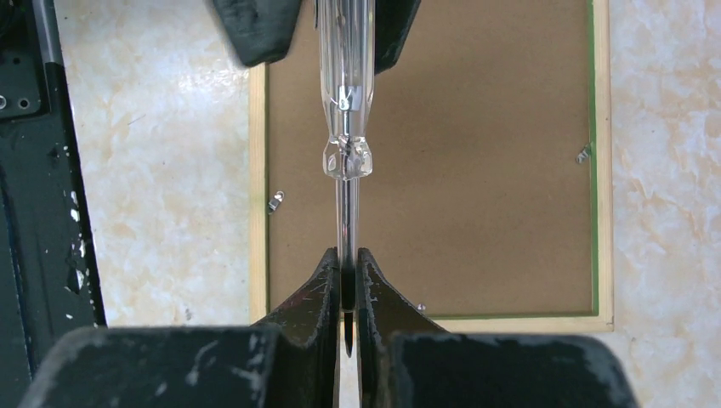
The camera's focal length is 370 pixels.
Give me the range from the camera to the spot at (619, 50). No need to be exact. 0.36 m
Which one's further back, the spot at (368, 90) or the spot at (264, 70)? The spot at (264, 70)
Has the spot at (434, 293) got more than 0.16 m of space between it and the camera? Yes
